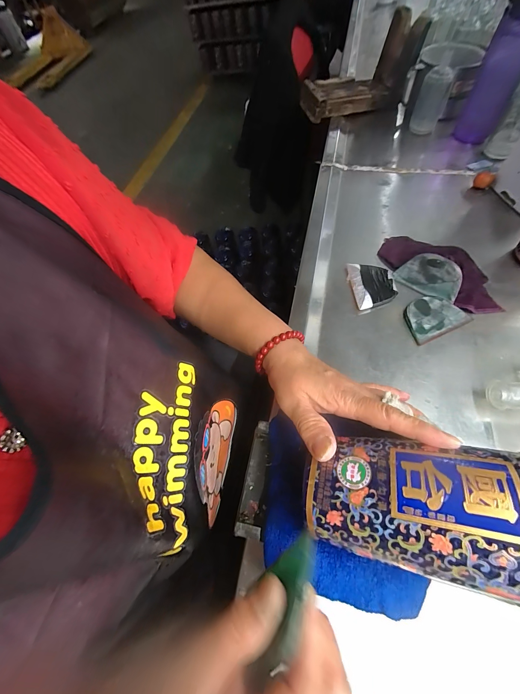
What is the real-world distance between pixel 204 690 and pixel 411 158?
827 mm

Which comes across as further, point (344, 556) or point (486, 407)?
point (486, 407)

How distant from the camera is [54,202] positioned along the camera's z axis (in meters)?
0.19

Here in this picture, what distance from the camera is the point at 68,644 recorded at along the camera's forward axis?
0.532 feet

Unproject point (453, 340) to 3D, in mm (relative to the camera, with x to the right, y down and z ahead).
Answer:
(251, -9, 367)

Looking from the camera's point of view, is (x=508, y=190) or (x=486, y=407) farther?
(x=508, y=190)

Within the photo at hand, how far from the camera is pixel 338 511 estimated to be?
0.19 metres

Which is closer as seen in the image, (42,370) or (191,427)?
(42,370)

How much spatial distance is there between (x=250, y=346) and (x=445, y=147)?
651 mm

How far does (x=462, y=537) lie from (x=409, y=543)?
0.03m

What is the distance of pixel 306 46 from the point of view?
1.11 metres

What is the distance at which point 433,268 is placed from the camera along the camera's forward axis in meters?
0.40

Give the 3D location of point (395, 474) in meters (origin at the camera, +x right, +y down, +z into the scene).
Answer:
(0.088, 0.083, 0.184)

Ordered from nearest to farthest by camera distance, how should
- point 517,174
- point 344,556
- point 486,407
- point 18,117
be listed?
1. point 18,117
2. point 344,556
3. point 486,407
4. point 517,174

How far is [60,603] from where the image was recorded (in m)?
0.16

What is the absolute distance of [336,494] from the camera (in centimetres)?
19.1

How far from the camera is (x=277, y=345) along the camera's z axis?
27.5cm

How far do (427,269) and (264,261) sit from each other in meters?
0.81

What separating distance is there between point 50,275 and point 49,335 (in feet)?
0.12

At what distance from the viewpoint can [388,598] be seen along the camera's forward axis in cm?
21.7

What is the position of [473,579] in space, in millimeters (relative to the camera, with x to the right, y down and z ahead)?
(121, 132, 160)

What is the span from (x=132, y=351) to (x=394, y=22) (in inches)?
36.96

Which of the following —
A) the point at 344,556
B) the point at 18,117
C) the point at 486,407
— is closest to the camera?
the point at 18,117
